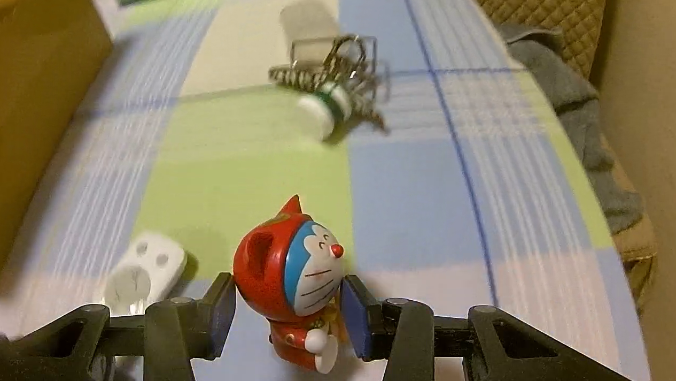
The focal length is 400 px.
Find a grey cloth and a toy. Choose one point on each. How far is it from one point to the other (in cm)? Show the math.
Grey cloth: at (572, 96), depth ≈ 52.9 cm
Toy: at (287, 265), depth ≈ 12.5 cm
Offset in the image plane ≈ 50.5 cm
Depth offset = 52.9 − 12.5 = 40.4 cm
Total distance = √(offset in the image plane² + depth offset²) = √(50.5² + 40.4²) = 64.7 cm
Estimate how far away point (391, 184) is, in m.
0.248
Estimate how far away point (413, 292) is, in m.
0.201
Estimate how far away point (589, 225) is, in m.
0.196
